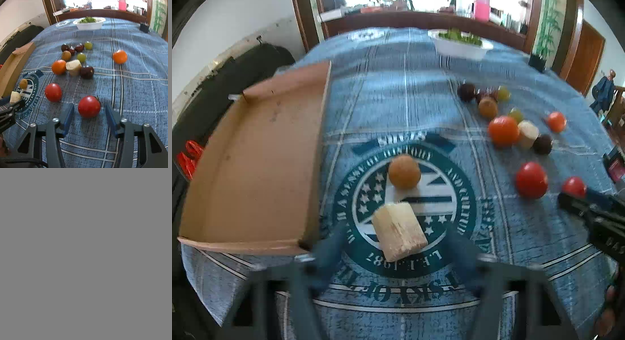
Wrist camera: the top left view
Query: Report the depth value at the blue plaid cloth at pixel 135,84.
Result: 14.0 cm
Query: check: width of the round red tomato at pixel 89,106 < 5 cm?
Result: Yes
